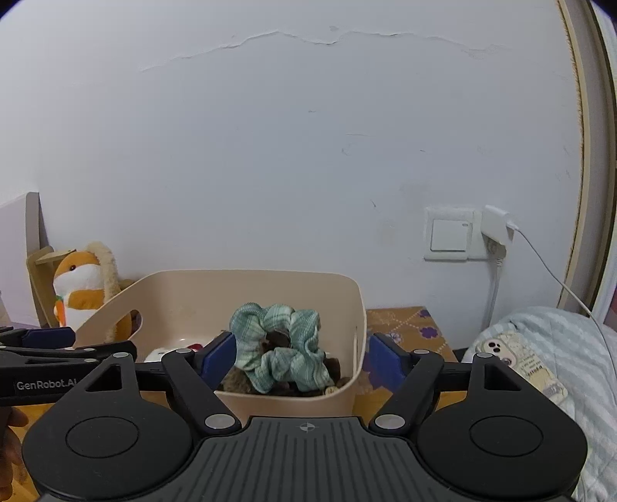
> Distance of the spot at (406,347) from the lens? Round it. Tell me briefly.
That's 0.39 m.
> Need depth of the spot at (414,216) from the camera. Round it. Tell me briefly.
It's about 0.43 m away.
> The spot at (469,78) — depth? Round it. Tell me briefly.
About 0.33 m.
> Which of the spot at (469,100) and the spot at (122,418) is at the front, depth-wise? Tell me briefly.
Should be the spot at (122,418).
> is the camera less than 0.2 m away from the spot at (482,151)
no
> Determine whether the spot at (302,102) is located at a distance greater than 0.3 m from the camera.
yes
